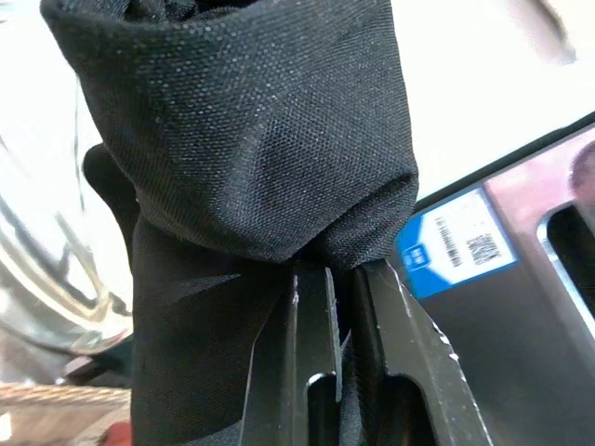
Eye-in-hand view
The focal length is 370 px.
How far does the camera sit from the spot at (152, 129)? The estimated depth of the spot at (152, 129) from the camera is 6.9 cm.
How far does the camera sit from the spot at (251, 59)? The estimated depth of the spot at (251, 59) from the camera is 6.6 cm.
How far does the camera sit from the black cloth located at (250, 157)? The estimated depth of the black cloth located at (250, 157) from the camera is 7.7 cm.
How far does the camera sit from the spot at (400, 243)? The estimated depth of the spot at (400, 243) from the camera is 27.7 cm.
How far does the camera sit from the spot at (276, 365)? The estimated depth of the spot at (276, 365) from the camera is 6.7 cm.
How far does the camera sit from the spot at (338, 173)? The estimated depth of the spot at (338, 173) from the camera is 8.6 cm.
